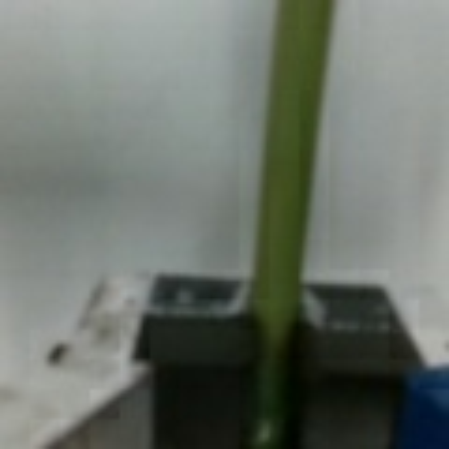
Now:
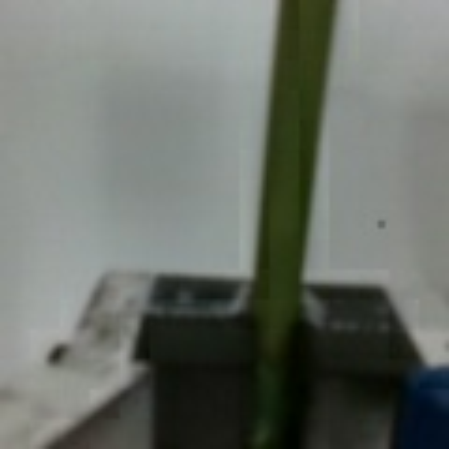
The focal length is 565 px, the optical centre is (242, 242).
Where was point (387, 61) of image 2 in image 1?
out of view
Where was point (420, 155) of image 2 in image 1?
out of view
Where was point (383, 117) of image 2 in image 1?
out of view
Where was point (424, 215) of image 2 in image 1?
out of view
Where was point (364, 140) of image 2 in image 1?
out of view
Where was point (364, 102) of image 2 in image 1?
out of view
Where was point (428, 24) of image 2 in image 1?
out of view
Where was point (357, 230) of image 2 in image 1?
out of view
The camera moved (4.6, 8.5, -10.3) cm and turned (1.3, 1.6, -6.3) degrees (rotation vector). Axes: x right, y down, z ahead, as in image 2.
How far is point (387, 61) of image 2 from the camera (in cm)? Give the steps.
In image 1: out of view, so can't triangulate
Estimated depth ≈ 25.8 cm
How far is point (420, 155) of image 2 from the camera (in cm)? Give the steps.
In image 1: out of view, so can't triangulate
Estimated depth ≈ 27.7 cm
